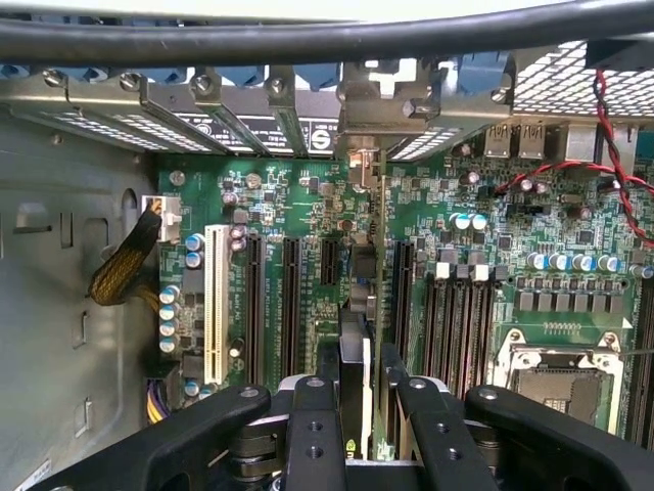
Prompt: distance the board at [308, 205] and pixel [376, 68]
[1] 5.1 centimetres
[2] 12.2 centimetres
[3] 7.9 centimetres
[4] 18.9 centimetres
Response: [2]

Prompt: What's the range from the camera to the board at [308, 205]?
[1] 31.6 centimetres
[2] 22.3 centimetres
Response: [2]

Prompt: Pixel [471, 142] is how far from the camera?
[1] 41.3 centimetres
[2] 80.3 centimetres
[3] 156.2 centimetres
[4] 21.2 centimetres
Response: [4]

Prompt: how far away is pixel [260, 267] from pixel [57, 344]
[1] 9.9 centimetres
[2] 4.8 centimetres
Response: [1]

